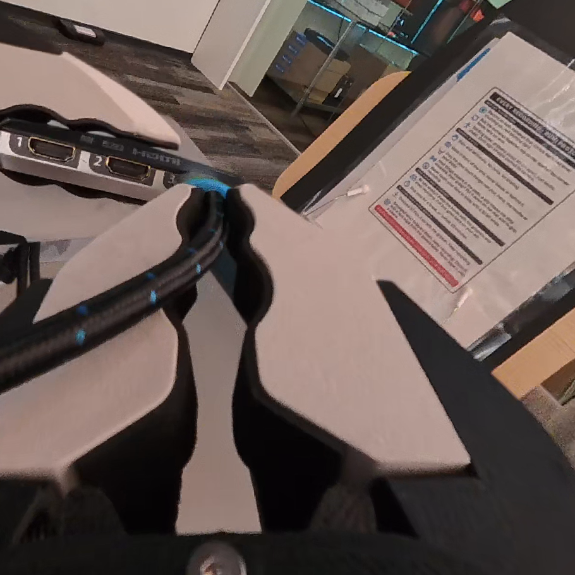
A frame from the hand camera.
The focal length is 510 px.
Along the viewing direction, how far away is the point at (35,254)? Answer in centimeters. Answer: 26.8 cm
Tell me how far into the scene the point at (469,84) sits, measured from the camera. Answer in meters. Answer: 0.544 m
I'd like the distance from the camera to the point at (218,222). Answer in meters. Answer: 0.120 m
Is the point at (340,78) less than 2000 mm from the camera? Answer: no
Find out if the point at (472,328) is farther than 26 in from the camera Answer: no
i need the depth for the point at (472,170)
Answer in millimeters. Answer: 537 mm
